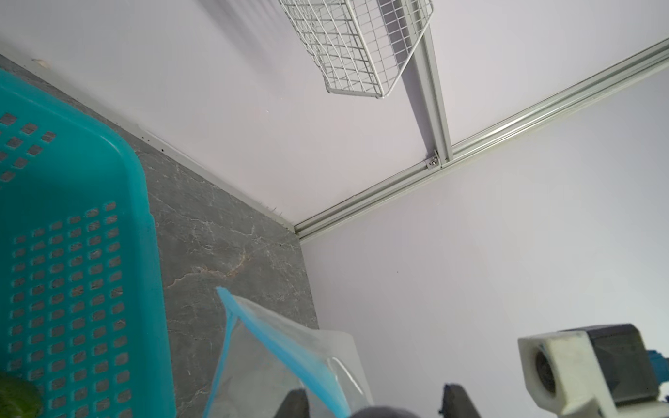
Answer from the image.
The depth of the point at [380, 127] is 0.628m.
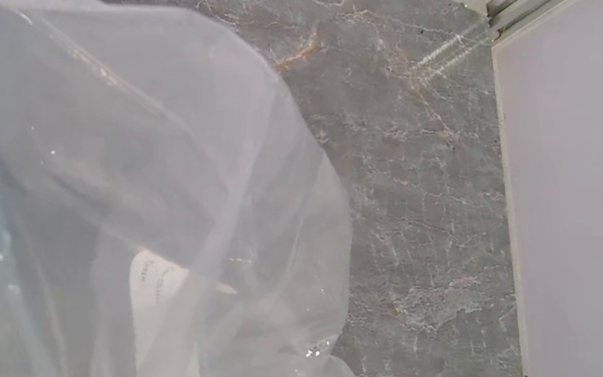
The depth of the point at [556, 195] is 0.576m.
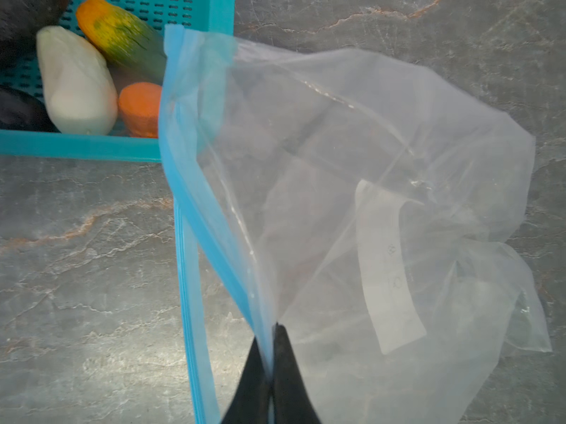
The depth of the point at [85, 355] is 0.210m.
